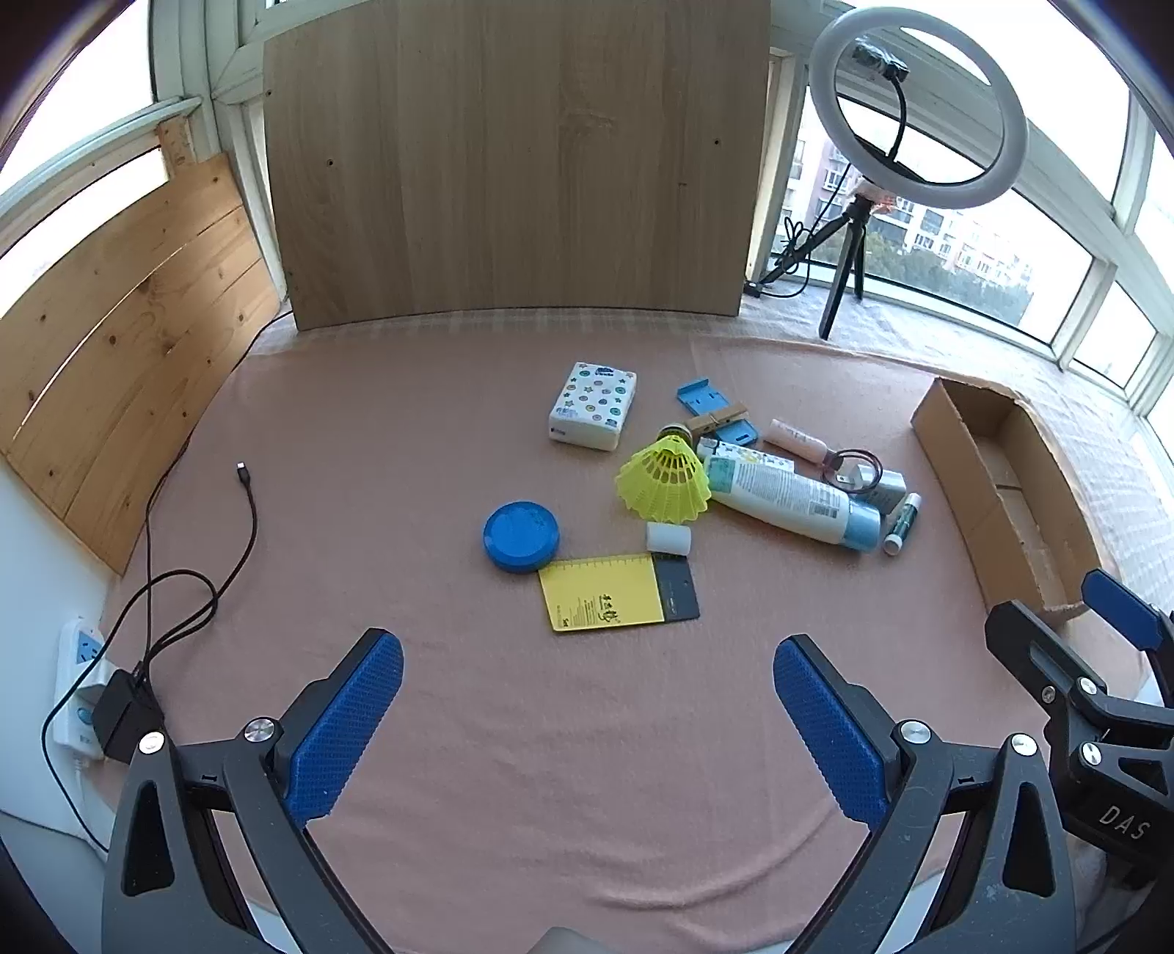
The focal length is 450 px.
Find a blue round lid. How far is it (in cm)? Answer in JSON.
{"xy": [519, 531], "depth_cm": 29.0}
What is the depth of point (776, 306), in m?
0.513
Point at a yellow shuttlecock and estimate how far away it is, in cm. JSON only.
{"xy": [662, 481], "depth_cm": 29.4}
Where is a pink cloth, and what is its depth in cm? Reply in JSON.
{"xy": [621, 787], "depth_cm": 21.1}
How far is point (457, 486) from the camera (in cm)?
32.7
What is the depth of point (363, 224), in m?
0.383
